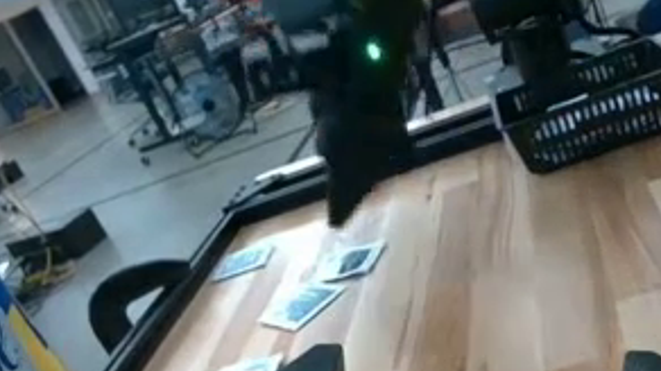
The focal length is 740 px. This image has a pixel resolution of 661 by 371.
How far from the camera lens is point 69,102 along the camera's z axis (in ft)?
17.473

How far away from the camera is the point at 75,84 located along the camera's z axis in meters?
5.320

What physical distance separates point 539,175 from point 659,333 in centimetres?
29.7

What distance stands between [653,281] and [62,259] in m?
3.952

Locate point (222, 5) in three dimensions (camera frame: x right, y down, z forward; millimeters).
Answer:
(-668, -1145, 5000)

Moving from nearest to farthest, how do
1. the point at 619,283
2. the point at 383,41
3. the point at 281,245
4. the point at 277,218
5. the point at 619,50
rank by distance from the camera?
the point at 619,283
the point at 383,41
the point at 619,50
the point at 281,245
the point at 277,218

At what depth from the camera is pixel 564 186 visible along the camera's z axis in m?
0.599

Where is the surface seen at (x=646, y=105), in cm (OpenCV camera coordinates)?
(27.4, -7.1, 61.5)

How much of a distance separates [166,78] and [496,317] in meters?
4.771

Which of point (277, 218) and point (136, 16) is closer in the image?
point (277, 218)

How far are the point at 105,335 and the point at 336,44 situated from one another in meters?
0.371

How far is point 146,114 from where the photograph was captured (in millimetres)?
5179

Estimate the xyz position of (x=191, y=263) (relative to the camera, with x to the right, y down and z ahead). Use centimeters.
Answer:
(-13.2, 7.7, 73.2)

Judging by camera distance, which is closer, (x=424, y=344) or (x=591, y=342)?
(x=591, y=342)

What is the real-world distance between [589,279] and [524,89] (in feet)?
1.003

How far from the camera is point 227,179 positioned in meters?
4.299

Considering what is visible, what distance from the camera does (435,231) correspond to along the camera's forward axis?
0.621 m

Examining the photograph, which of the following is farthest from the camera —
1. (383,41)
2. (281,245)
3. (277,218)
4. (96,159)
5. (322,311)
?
(96,159)

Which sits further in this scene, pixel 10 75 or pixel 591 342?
pixel 10 75

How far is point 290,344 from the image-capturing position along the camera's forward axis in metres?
0.534

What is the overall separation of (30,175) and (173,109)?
3.175ft

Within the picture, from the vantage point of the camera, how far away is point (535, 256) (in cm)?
50.1

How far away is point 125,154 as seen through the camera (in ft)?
17.046
